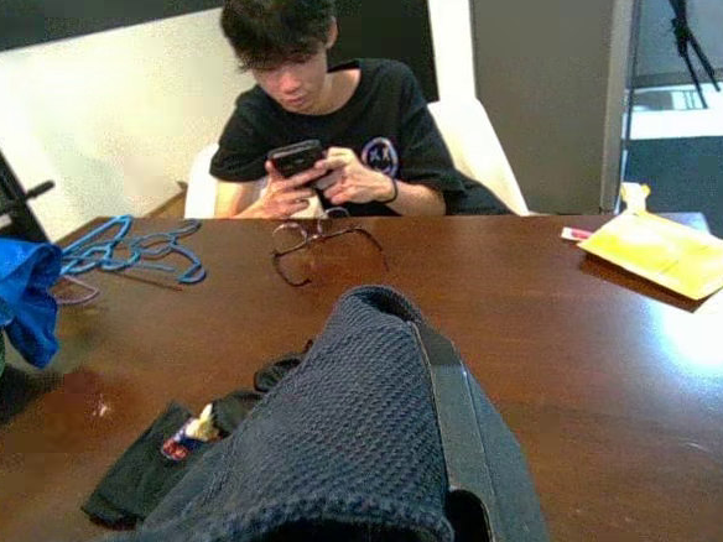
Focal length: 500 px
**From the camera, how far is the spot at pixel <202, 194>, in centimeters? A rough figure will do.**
101 cm, roughly.

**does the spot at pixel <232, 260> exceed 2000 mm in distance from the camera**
nope

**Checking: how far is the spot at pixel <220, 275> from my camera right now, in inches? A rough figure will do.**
I'd estimate 27 in.

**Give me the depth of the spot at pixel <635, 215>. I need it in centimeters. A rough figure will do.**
Somewhere near 57 cm.

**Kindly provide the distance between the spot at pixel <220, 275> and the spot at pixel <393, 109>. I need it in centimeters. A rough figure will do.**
Close to 46 cm.

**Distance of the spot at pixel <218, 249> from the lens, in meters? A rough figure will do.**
It's about 0.77 m away.

